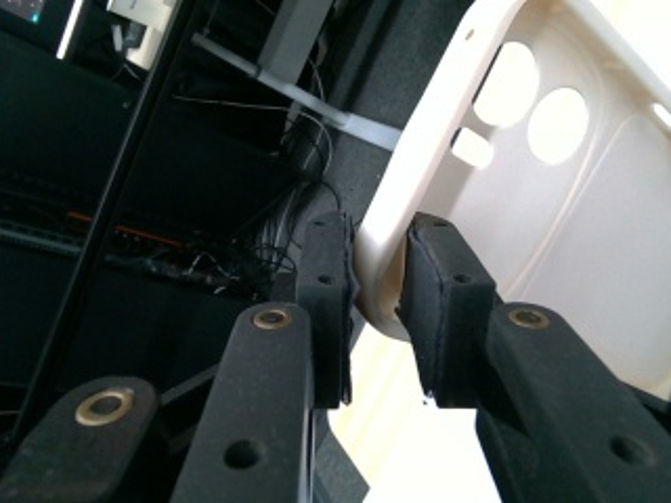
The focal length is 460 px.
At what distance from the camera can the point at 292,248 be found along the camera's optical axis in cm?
167.3

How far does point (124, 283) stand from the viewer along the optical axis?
1209 millimetres

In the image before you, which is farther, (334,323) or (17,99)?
(17,99)

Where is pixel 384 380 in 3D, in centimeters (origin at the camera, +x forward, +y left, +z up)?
(33.5, -3.7, -9.6)

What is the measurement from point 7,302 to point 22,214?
339 millimetres

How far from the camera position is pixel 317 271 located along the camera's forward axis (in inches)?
3.43

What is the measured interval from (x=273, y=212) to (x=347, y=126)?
0.454 meters

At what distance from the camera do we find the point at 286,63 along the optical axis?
1454 millimetres

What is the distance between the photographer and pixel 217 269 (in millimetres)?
1693

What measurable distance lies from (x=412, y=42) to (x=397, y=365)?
1.361 m

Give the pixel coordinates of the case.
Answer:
(577, 200)

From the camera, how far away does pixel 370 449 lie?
327 millimetres

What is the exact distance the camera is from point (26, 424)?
0.882 meters

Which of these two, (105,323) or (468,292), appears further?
(105,323)

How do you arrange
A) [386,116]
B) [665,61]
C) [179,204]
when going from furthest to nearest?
[179,204] → [386,116] → [665,61]

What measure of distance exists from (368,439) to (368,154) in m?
1.223

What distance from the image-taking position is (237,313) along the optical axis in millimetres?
1411

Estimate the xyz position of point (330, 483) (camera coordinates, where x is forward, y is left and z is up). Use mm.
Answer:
(1216, 13, -623)
